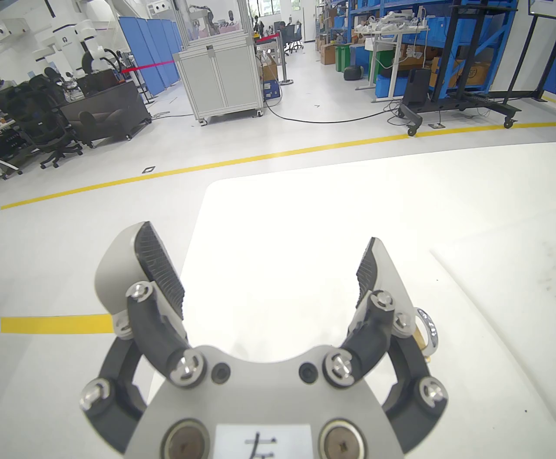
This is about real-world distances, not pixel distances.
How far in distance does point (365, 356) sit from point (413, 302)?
0.21 m

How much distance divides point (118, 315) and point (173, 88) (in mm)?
6801

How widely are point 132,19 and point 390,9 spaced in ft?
16.66

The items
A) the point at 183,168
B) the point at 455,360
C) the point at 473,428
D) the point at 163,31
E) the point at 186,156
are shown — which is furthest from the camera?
the point at 163,31

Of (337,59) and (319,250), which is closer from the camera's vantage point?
(319,250)

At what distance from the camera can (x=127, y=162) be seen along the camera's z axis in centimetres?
236.6

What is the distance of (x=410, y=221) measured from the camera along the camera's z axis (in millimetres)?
303

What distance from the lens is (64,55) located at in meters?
2.49

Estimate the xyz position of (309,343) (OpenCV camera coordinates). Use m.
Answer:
(0.042, 0.121, 0.218)

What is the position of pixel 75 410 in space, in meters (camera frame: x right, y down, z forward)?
(-0.789, 0.736, 0.744)

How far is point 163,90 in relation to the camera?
5115mm

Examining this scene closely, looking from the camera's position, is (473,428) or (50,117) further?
(50,117)

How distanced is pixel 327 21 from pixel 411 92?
4.82 m

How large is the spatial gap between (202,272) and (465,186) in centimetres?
44.9

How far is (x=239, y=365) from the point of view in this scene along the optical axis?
0.06 m

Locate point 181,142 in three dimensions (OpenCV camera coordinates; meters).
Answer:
(-1.092, -1.066, 2.526)

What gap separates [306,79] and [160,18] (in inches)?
173.32

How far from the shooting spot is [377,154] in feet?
5.58

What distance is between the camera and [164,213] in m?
1.56

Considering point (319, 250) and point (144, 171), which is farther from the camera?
point (144, 171)

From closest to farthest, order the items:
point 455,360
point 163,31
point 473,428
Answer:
point 473,428, point 455,360, point 163,31

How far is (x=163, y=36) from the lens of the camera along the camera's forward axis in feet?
15.65

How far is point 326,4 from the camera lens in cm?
479.0
